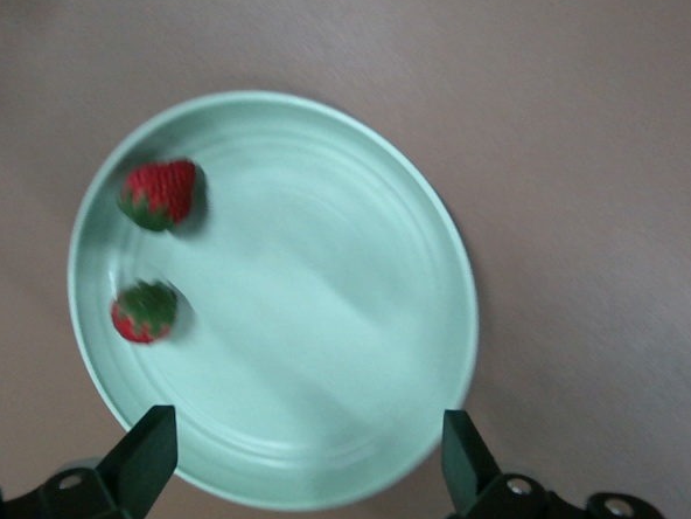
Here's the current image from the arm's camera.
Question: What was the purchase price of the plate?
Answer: The photo cannot show that.

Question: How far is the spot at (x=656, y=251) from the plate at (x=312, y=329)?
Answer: Somewhere around 15.9cm.

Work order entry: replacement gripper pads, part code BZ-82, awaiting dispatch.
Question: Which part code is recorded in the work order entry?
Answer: Part code BZ-82

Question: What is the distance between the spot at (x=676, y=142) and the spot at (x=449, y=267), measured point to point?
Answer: I get 10.4cm.

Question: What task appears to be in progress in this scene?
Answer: Possibly picking or placing strawberries

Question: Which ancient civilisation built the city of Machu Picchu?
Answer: Machu Picchu was built by the Inca civilisation in the fifteenth century.

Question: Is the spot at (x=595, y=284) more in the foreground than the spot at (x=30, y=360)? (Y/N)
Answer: Y

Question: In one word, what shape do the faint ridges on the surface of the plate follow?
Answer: Circular

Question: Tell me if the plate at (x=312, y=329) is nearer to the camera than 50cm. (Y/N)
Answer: Y

